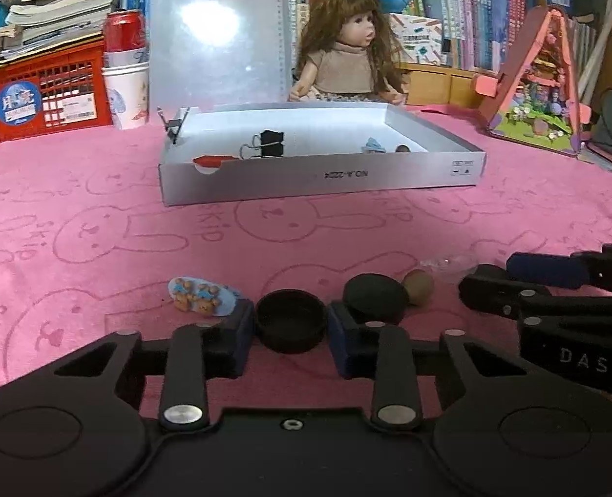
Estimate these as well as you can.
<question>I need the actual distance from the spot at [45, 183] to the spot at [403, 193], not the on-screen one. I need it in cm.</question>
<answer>35.1</answer>
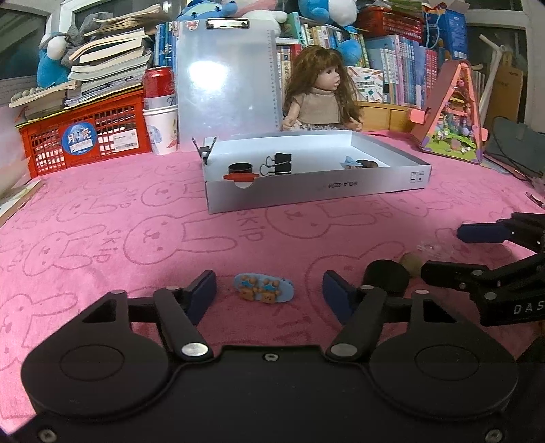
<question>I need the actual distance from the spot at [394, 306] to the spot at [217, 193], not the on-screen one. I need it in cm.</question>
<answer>19.3</answer>
